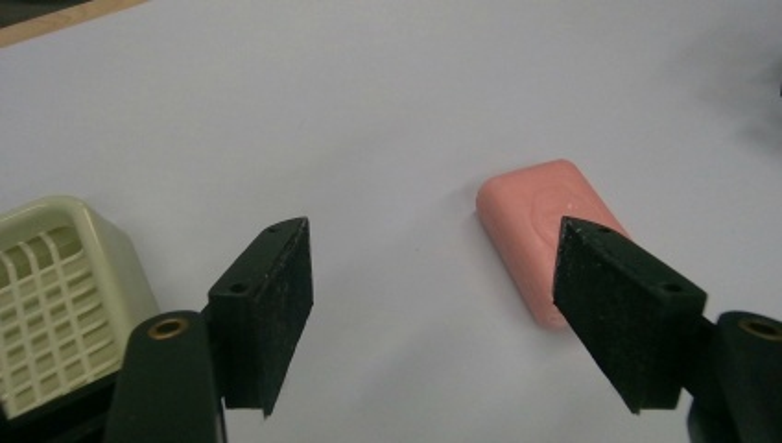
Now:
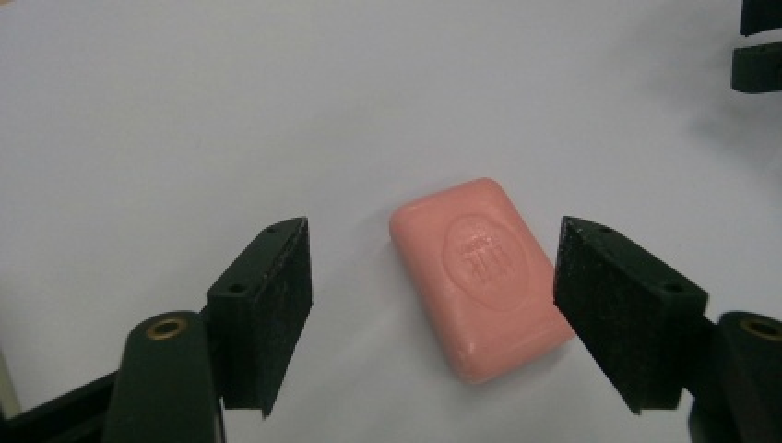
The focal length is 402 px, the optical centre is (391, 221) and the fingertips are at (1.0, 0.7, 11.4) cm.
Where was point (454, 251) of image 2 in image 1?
[541, 215]
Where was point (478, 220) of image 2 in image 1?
[560, 191]
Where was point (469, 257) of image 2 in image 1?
[554, 220]
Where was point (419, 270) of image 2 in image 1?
[509, 229]
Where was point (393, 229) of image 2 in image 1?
[482, 198]
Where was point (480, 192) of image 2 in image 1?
[560, 170]
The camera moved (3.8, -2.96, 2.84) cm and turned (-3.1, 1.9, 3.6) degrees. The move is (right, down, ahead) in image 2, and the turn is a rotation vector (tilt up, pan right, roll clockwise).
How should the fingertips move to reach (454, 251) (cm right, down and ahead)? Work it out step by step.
Match in image 1: (541, 215)
Lens distortion: small
Corrected for the turn = (541, 215) rotated by (3.1, -1.9, -3.6) degrees = (525, 184)
Shift in x = 525 - 454 = 71 px
Pixels from centre = 525 - 391 = 134 px
Depth = (focal length * move right - pixels from centre * move ahead) / shift = (402 * 3.8 - 134 * 2.84) / 71 = (1527.6 - 380.56) / 71 = 1147.04 / 71 = 16.2 cm
Right of the camera = (x - centre x) * depth / focal length = (454 - 391) * 16.2 / 402 = 2.5 cm
Down from the camera = (y - centre y) * depth / focal length = (251 - 221) * 16.2 / 402 = 1.2 cm
Offset = (right, down, depth) - fingertips = (2.5, 1.2, 16.2) - (1.0, 0.7, 11.4) = (1.5, 0.5, 4.8) cm
Between the fingers? no
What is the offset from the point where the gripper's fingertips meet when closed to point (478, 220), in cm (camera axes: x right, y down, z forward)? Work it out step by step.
Match in image 1: (560, 191)
Lens distortion: small
Corrected for the turn = (560, 191) rotated by (3.1, -1.9, -3.6) degrees = (543, 159)
Shift in x = 543 - 478 = 65 px
Pixels from centre = 543 - 391 = 152 px
Depth = (focal length * move right - pixels from centre * move ahead) / shift = (402 * 3.8 - 152 * 2.84) / 65 = (1527.6 - 431.68) / 65 = 1095.92 / 65 = 16.9 cm
Right of the camera = (x - centre x) * depth / focal length = (478 - 391) * 16.9 / 402 = 3.7 cm
Down from the camera = (y - centre y) * depth / focal length = (220 - 221) * 16.9 / 402 = 0.0 cm
Offset = (right, down, depth) - fingertips = (3.7, 0.0, 16.9) - (1.0, 0.7, 11.4) = (2.7, -0.7, 5.5) cm
Between the fingers? no
